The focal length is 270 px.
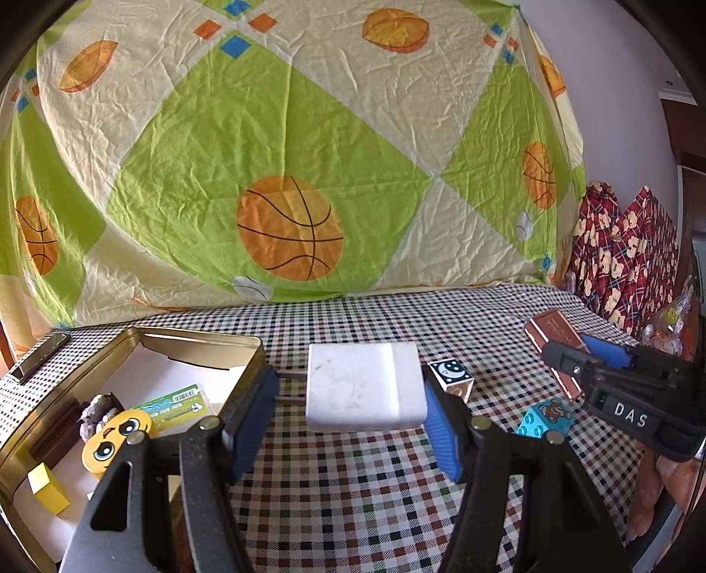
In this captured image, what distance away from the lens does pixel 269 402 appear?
0.10m

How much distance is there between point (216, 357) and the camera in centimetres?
26.2

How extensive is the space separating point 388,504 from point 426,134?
47.7 cm

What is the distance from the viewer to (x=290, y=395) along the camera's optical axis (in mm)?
245

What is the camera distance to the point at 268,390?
0.10 meters

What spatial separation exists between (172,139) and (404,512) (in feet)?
1.58

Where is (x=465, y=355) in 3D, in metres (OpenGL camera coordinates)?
(0.145, -0.066, -0.298)

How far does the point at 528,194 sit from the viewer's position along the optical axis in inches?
17.75

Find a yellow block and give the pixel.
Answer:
(46, 487)

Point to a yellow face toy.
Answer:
[115,437]

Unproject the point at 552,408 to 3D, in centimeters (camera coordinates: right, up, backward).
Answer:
(17.3, -9.0, -16.3)

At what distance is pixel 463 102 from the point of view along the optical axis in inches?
13.96

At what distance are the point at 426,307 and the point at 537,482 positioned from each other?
39.0cm

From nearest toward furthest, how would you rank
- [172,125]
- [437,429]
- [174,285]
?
[437,429] < [172,125] < [174,285]

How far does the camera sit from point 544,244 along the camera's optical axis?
1.629ft

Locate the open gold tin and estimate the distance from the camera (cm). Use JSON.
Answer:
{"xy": [199, 336], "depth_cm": 25.5}

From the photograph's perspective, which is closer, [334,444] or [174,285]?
[334,444]

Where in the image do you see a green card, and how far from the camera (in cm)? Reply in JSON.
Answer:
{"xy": [177, 403], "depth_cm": 17.8}

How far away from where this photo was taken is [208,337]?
25.5 cm

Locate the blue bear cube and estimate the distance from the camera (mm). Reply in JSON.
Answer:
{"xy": [546, 417], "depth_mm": 156}

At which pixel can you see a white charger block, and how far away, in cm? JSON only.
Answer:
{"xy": [361, 388], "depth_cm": 10.0}

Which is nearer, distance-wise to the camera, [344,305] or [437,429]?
[437,429]

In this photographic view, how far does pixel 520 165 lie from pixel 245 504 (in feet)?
2.21
